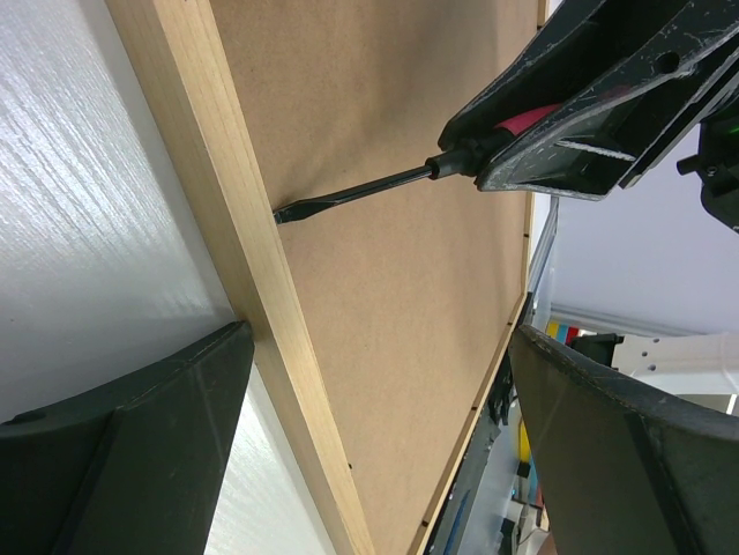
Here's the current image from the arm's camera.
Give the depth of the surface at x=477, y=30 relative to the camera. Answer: 27.7 cm.
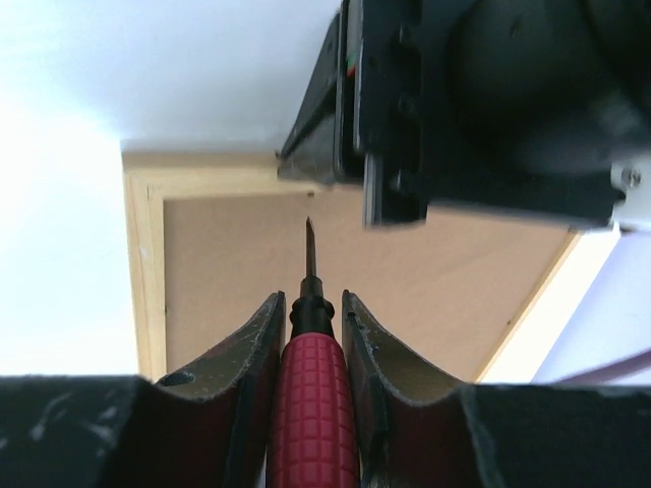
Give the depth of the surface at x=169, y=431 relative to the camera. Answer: 4.1 cm.
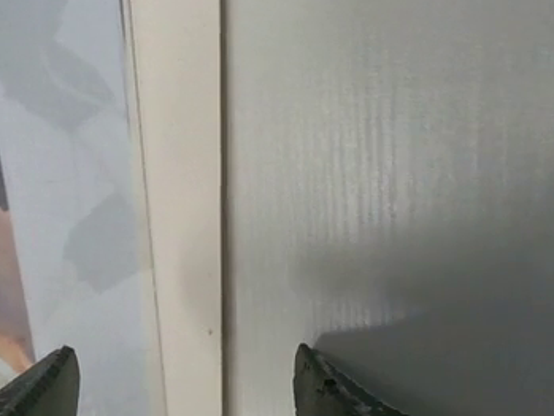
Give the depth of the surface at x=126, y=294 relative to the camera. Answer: 20.5 cm.
